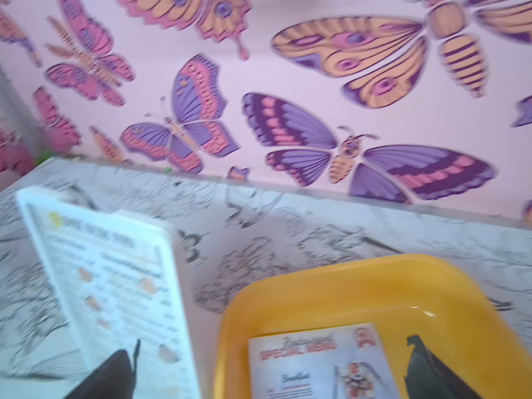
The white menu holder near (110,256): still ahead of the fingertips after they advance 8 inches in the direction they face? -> Nope.
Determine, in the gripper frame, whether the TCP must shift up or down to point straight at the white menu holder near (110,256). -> down
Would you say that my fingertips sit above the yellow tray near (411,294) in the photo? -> Nope.
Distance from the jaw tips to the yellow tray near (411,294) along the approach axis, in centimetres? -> 18.8
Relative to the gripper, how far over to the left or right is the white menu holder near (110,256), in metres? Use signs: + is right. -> -0.118
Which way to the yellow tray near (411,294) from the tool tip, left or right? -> right
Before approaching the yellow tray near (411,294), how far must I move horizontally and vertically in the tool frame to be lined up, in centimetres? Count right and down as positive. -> 16.0, 14.7
